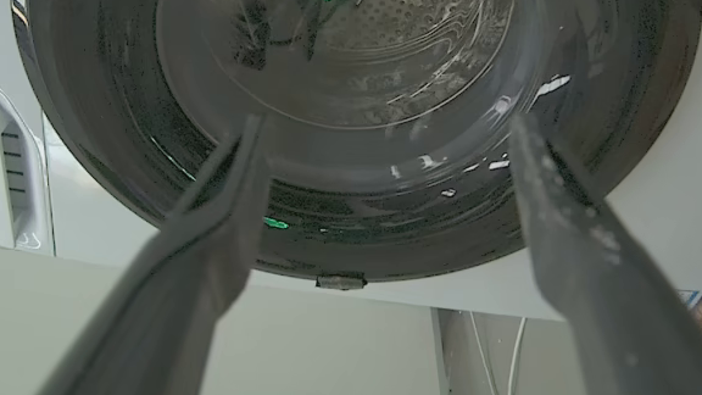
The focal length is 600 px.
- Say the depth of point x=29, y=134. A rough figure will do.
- about 21 in
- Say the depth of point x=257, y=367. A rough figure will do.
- about 57 in
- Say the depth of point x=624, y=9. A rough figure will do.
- about 16 in
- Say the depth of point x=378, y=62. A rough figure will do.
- about 20 in
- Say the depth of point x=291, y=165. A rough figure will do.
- about 22 in
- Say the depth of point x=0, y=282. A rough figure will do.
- about 52 in
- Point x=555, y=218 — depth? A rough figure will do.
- about 3 in
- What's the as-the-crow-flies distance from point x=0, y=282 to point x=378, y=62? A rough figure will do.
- about 45 in
